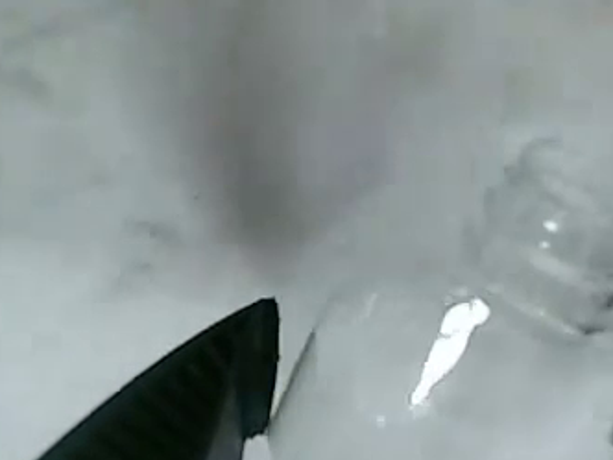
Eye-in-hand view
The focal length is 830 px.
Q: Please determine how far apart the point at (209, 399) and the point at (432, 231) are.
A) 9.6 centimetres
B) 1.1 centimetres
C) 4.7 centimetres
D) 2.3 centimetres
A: C
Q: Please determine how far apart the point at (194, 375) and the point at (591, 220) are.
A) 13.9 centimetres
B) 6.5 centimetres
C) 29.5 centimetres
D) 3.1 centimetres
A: B
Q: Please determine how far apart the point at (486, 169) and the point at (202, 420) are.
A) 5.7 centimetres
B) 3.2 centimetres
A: A
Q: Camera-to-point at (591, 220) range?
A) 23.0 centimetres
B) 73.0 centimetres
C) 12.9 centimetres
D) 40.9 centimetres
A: C
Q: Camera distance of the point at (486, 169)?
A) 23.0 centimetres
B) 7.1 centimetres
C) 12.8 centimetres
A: C
